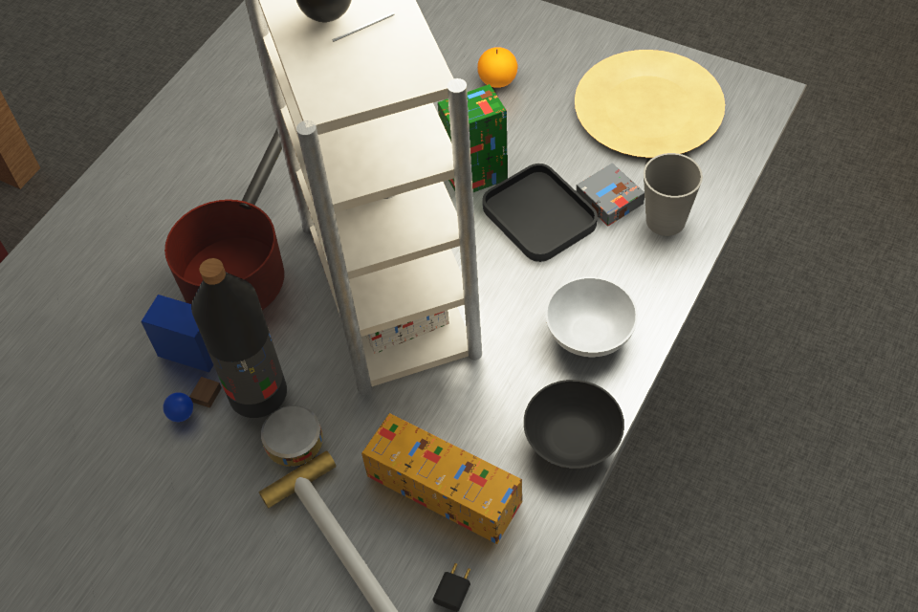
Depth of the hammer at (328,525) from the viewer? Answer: 158 centimeters
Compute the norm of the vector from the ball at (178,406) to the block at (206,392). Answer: 5 centimeters
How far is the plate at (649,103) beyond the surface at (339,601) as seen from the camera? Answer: 48 centimeters
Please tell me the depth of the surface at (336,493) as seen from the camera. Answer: 163 centimeters
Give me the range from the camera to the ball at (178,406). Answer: 168 centimeters
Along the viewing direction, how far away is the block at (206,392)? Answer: 172 centimeters
